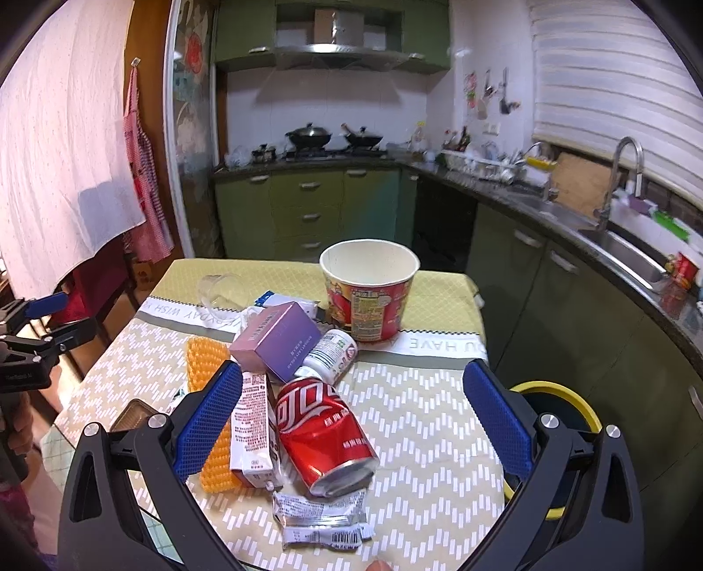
1. Judging from the image, how far is the orange sponge at x=204, y=360 from the purple box at x=281, y=343, in centimeters? Round it. Don't use digits.
Nine centimetres
2. How about the upright noodle cup, does it exceed 20 centimetres across? Return a boolean.
False
3. Which is nearer to us in this shot, the upright noodle cup or the silver wrapper?
The silver wrapper
4. Checking: how far is the dented red soda can at x=325, y=435 from the small drink carton at x=255, y=435, in centimeters? Round it. Don't use digits.
Six centimetres
5. Which lies at a shorter distance from the camera: the small white bottle or the dented red soda can?
The dented red soda can
6. How far back from the lens is the small drink carton, in centimeters? Round it. Don't use digits.
Twenty centimetres
